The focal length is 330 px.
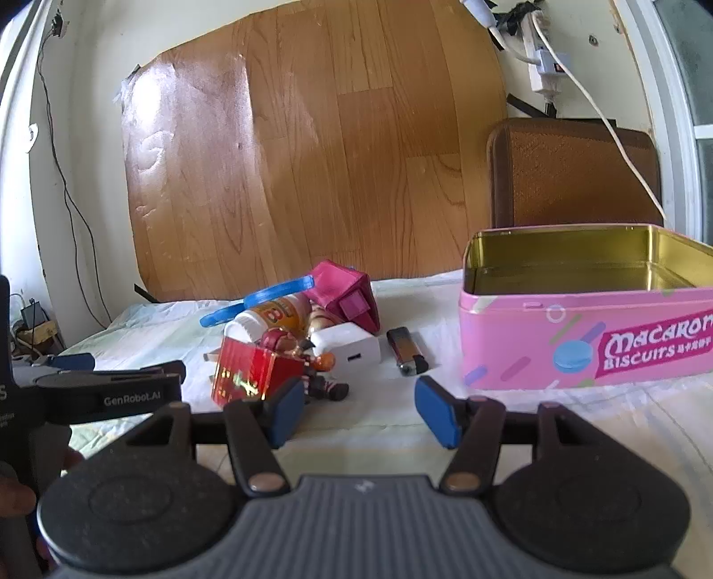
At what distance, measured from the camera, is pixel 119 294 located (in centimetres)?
63.7

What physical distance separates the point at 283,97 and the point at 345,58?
0.120 m

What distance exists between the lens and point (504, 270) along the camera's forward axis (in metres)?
0.462

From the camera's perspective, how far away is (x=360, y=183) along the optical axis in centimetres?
49.4

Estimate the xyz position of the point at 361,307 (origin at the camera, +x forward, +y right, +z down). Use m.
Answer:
(0.332, -0.003, -0.001)

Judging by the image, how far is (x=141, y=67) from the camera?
45.3cm

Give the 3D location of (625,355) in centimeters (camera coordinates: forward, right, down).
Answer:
(17.1, 17.5, 3.2)

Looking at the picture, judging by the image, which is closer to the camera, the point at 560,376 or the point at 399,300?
the point at 560,376

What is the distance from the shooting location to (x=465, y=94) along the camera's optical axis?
0.416 m

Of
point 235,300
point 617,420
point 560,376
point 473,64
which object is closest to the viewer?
point 617,420

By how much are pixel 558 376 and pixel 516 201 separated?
1.168 feet

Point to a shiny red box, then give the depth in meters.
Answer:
[252, 374], 0.202 meters

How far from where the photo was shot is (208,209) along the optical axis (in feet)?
1.763

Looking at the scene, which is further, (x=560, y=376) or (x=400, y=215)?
(x=400, y=215)

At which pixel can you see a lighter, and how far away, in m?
(407, 352), 0.274 m

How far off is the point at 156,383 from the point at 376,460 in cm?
13.1

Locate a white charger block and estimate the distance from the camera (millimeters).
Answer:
[352, 350], 275 millimeters

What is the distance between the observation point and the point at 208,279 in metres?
0.589

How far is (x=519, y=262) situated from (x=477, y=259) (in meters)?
0.065

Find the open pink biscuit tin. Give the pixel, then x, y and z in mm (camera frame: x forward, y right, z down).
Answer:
(579, 339), at (181, 138, 20)

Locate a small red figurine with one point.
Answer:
[290, 345]

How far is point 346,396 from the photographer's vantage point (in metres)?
0.237
